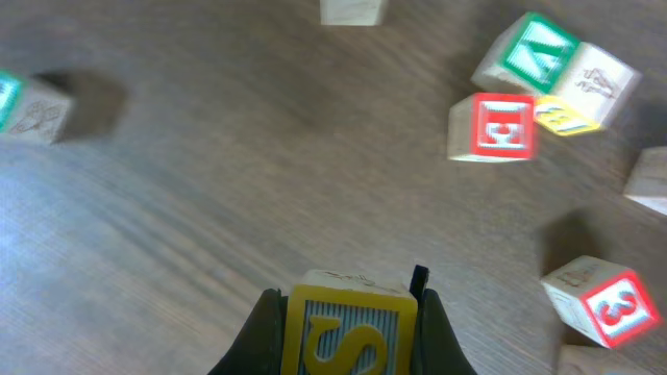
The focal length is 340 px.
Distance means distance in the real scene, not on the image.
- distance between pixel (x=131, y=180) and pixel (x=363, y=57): 149 millimeters.
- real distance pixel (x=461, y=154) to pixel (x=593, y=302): 96 millimeters.
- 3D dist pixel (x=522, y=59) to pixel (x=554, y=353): 166 millimeters.
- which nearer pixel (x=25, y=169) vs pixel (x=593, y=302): Pixel (x=593, y=302).
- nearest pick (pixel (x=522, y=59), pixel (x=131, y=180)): Pixel (x=522, y=59).
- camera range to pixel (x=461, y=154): 175 millimeters.
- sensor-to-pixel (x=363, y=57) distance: 191 millimeters.
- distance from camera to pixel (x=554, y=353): 195 millimeters.
